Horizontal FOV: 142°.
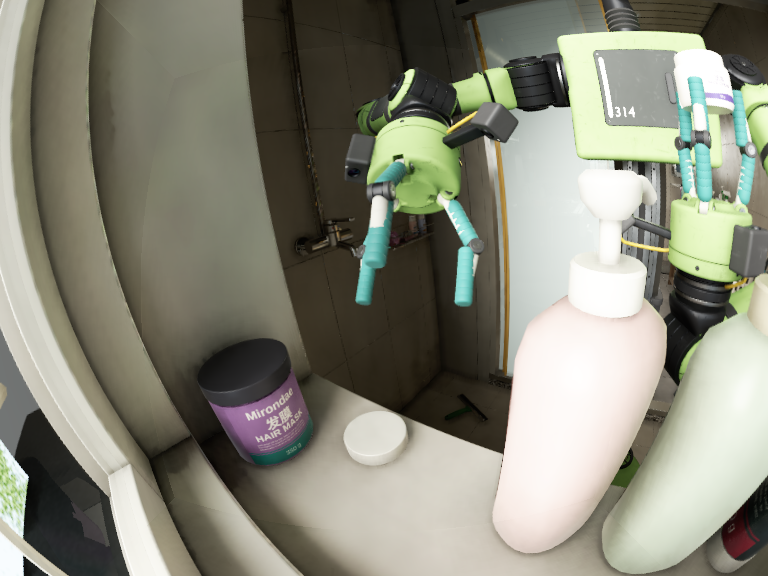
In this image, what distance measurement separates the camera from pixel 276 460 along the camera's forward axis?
234 millimetres

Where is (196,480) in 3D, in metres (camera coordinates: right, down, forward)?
(-0.143, 0.147, 0.174)

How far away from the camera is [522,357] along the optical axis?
0.110 meters

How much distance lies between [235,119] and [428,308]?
1491mm

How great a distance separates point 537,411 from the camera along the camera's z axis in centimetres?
10.0

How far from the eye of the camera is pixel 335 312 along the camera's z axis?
1166 mm

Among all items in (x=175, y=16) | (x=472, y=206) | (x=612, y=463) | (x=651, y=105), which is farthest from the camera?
(x=472, y=206)

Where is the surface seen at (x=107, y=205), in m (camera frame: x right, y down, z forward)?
(-0.232, -0.069, 0.180)

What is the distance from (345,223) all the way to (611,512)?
113.7cm

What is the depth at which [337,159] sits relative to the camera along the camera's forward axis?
1.077 meters

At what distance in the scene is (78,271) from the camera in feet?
0.474

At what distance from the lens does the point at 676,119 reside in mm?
272

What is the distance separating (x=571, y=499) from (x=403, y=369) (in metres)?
1.494

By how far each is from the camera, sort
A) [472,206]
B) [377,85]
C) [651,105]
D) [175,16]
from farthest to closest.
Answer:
[472,206] → [377,85] → [651,105] → [175,16]

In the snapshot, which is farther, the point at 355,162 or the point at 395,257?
the point at 395,257

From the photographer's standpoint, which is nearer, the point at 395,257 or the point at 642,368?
the point at 642,368

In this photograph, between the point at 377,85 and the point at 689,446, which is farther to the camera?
the point at 377,85

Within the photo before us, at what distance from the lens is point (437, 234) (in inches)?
61.10

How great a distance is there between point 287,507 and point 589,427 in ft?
0.731

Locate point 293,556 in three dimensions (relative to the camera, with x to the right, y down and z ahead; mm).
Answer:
(-63, 187, 152)

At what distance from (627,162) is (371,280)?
621 mm

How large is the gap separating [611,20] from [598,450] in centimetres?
65.6

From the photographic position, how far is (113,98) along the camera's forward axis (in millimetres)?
159
